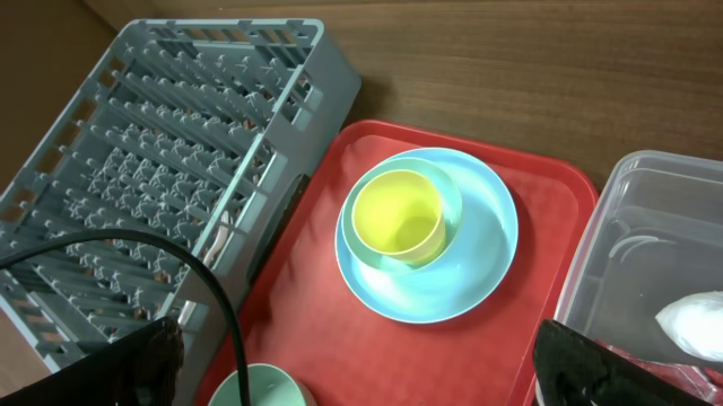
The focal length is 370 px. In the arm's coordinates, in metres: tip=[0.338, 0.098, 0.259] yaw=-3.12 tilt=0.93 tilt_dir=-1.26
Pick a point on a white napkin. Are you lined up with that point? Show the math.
White napkin: at (695, 321)
Going straight down, the gripper lands at: (468, 365)
Gap right in the image ≈ 0.156 m
Gap up in the image ≈ 0.025 m
Image right, in the arm's axes = (cos(yaw), sin(yaw)) = (cos(-3.12), sin(-3.12)) = (-1.000, -0.022)
Image up, in the arm's axes = (-sin(yaw), cos(yaw)) = (0.022, -1.000)
Move = gap right × image right + gap up × image up = 0.156 × (-1.000, -0.022) + 0.025 × (0.022, -1.000) = (-0.155, -0.028) m
New position = tip + move = (0.338, 0.098) + (-0.155, -0.028) = (0.183, 0.070) m
Distance to move = √((-0.155)² + (-0.028)²) = 0.158 m
Lined up (within 0.02 m)? 0.158 ≥ 0.02, so no
